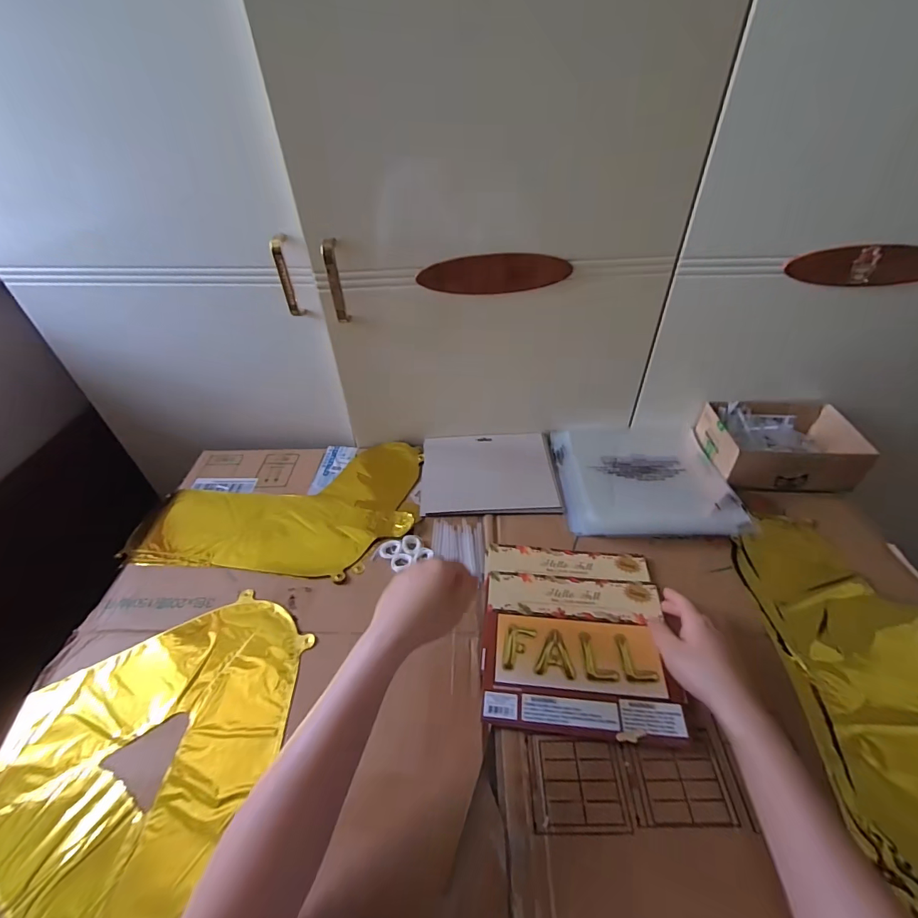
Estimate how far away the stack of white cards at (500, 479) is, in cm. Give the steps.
Opposite edges: (419, 484), (557, 483)
Real size: about 21.2 cm
Apparent size = sqrt((557 - 419)^2 + (484 - 483)^2) = 138 px
Focal length: about 440 px
Distance = focal length * real size / apparent size = 440 * 21.2 / 138 = 67.6 cm
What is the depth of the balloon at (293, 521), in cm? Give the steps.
Opposite edges: (127, 546), (419, 479)
Real size: about 43.7 cm
Apparent size = sqrt((419 - 127)^2 + (546 - 479)^2) = 300 px
Distance = focal length * real size / apparent size = 440 * 43.7 / 300 = 64.1 cm
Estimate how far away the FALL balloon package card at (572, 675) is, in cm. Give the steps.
Opposite edges: (481, 682), (684, 708)
Real size: about 22.2 cm
Apparent size = sqrt((684 - 481)^2 + (708 - 682)^2) = 205 px
Distance = focal length * real size / apparent size = 440 * 22.2 / 205 = 47.6 cm
